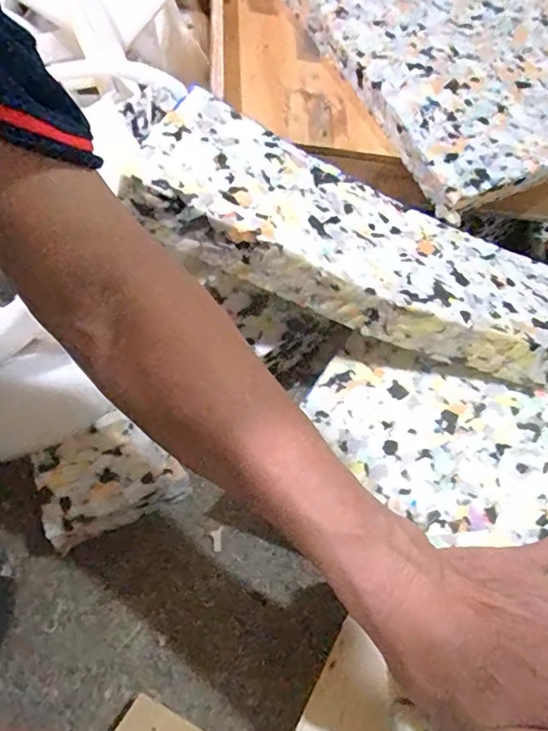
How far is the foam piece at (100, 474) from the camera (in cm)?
42.5
